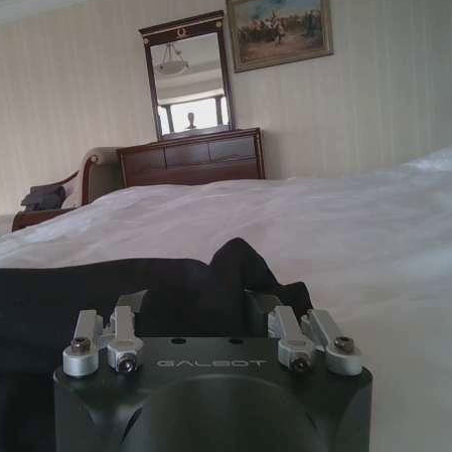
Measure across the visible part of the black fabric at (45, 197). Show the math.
Physical size: about 37.9 cm
Endpoints: (23, 199), (64, 196)
Size in pixels = sqrt((64 - 23)^2 + (199 - 196)^2) = 41 px
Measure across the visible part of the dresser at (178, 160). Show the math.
Physical size: about 114.1 cm
Endpoints: (121, 165), (262, 153)
Size in pixels = sqrt((262 - 121)^2 + (165 - 153)^2) = 142 px
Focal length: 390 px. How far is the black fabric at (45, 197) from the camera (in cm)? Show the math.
Distance = focal length * physical size / size in pixels = 390 * 37.9 / 41 = 360.5 cm
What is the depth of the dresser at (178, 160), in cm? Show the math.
Distance = focal length * physical size / size in pixels = 390 * 114.1 / 142 = 313.4 cm
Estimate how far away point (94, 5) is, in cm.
357.2
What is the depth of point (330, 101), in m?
3.23
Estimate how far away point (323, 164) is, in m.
3.32
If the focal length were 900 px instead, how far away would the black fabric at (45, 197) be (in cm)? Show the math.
Distance = focal length * physical size / size in pixels = 900 * 37.9 / 41 = 832.0 cm
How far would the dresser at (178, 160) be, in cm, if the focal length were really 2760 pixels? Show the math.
Distance = focal length * physical size / size in pixels = 2760 * 114.1 / 142 = 2217.7 cm
